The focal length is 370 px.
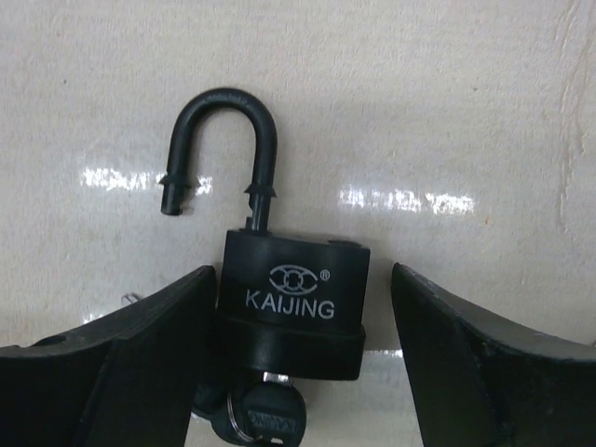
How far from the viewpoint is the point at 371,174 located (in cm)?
14.9

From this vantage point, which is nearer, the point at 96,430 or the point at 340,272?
the point at 96,430

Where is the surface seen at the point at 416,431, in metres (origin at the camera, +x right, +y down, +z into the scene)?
(0.049, 0.090, 0.161)

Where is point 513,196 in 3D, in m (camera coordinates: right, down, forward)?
(0.086, -0.013, 0.150)

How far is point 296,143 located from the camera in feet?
0.483

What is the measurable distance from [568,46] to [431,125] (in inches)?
2.45

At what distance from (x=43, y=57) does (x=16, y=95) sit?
19 mm

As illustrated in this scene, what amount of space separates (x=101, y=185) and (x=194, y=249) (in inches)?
1.79

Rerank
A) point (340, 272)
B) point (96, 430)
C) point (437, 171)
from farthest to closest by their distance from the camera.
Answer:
point (437, 171) → point (340, 272) → point (96, 430)

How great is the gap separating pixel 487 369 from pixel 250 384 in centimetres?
9.1

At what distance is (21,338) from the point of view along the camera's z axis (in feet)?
0.508

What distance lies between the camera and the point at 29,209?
0.149m

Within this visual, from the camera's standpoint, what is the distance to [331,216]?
0.150 meters

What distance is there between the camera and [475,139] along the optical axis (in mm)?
148

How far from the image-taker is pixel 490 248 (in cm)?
15.3

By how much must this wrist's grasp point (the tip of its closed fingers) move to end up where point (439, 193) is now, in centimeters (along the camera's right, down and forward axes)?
(5.6, -3.3, 0.0)

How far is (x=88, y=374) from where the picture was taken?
0.207 feet

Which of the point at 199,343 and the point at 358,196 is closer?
the point at 199,343

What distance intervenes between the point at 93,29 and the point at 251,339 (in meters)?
0.134

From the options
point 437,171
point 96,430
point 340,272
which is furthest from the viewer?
point 437,171

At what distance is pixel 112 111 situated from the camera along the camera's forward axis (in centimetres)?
14.5

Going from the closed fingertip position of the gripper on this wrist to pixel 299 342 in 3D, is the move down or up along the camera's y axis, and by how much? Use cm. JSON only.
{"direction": "down", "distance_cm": 2.0}

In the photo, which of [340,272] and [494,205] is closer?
[340,272]

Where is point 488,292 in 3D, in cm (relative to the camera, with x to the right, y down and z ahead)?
(7.8, 2.7, 15.5)

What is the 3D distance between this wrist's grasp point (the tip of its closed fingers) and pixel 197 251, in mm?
44

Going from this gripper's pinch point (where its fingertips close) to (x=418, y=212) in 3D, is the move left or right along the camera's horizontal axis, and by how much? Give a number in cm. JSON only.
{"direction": "right", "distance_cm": 4.8}

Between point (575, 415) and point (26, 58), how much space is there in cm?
19.8
